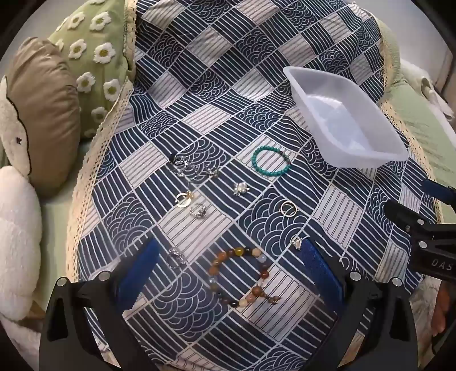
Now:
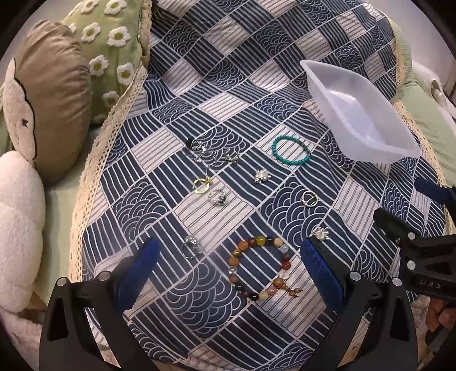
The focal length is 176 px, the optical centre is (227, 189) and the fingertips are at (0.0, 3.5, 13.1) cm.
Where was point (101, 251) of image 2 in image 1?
[94, 262]
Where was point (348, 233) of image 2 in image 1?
[329, 241]
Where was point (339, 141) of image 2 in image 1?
[321, 149]
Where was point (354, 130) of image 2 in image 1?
[334, 138]
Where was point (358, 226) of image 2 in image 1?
[340, 233]
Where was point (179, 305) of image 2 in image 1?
[165, 311]
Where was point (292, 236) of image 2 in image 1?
[270, 246]
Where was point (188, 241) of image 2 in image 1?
[172, 252]
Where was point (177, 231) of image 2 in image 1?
[162, 243]
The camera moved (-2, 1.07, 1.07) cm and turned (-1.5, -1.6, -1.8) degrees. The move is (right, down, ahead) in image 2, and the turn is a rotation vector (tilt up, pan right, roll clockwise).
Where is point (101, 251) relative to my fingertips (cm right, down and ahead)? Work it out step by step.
In image 1: (94, 262)
Lens distortion: too large to triangulate
Depth by eye: about 17.9 cm
Right of the camera: about -16.8 cm
Down from the camera: about 8.2 cm
From the fingertips = (right, down, depth) - fingertips = (-16.8, 8.2, 17.9) - (0.0, 3.5, 13.1) = (-16.8, 4.7, 4.8) cm
If I closed now, would that point be between the fingertips? no
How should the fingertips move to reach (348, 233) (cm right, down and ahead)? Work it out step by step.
In image 1: (329, 241)
Lens distortion: too large to triangulate
Depth by eye: about 18.3 cm
Right of the camera: about 15.8 cm
Down from the camera: about 5.7 cm
From the fingertips = (right, down, depth) - fingertips = (15.8, 5.7, 18.3) - (0.0, 3.5, 13.1) = (15.8, 2.2, 5.2) cm
If I closed now, would that point be between the fingertips? no
